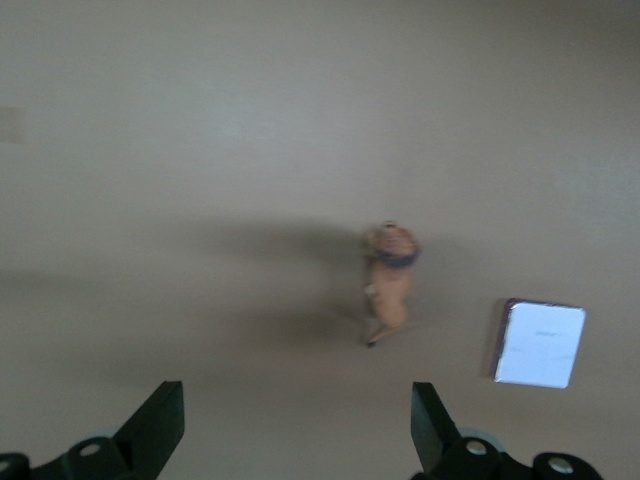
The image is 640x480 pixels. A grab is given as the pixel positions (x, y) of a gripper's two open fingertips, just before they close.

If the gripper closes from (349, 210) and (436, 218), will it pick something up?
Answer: No

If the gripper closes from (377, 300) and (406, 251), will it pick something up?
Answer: No

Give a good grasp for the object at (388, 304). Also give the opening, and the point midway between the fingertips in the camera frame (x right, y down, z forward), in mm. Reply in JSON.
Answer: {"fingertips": [[363, 277], [419, 275]], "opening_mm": 48, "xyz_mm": [58, 27, 330]}

